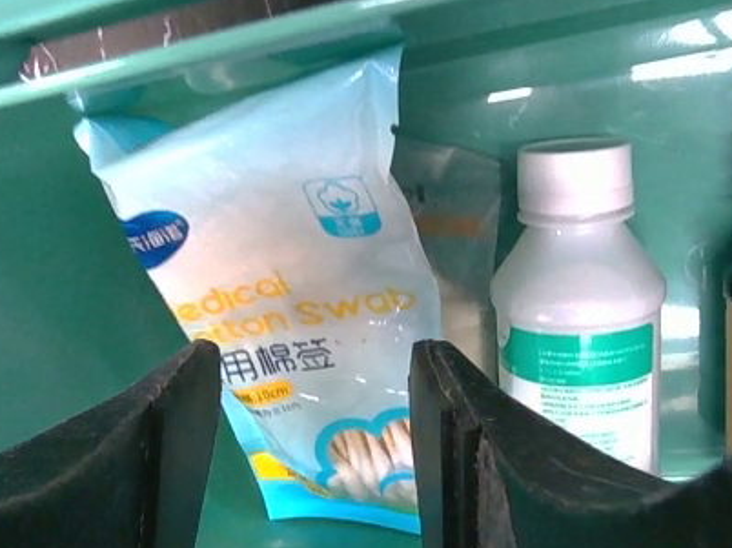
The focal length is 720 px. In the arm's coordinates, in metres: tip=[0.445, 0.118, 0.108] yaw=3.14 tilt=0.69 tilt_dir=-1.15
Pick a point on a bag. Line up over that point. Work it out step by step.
Bag: at (264, 212)
Going straight down, the gripper lands at: (356, 311)
Error right in the image ≈ -0.018 m
Error up in the image ≈ 0.026 m
Image right, in the arm's axes = (cos(yaw), sin(yaw)) = (cos(3.14), sin(3.14)) = (-1.000, 0.002)
Image up, in the arm's axes = (-sin(yaw), cos(yaw)) = (-0.002, -1.000)
Move = error right × image right + error up × image up = -0.018 × (-1.000, 0.002) + 0.026 × (-0.002, -1.000) = (0.018, -0.026) m
Goal = tip + move = (0.445, 0.118) + (0.018, -0.026) = (0.463, 0.092) m
Distance to move = √(0.018² + (-0.026)²) = 0.032 m
Already lined up (within 0.02 m)? 0.032 ≥ 0.02, so no
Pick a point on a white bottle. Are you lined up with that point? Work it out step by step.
White bottle: at (579, 292)
Going straight down, the gripper lands at: (356, 311)
Error right in the image ≈ 0.052 m
Error up in the image ≈ 0.005 m
Image right, in the arm's axes = (cos(yaw), sin(yaw)) = (cos(3.14), sin(3.14)) = (-1.000, 0.002)
Image up, in the arm's axes = (-sin(yaw), cos(yaw)) = (-0.002, -1.000)
Move = error right × image right + error up × image up = 0.052 × (-1.000, 0.002) + 0.005 × (-0.002, -1.000) = (-0.052, -0.005) m
Goal = tip + move = (0.445, 0.118) + (-0.052, -0.005) = (0.393, 0.113) m
Distance to move = √((-0.052)² + (-0.005)²) = 0.052 m
Lined up (within 0.02 m)? 0.052 ≥ 0.02, so no
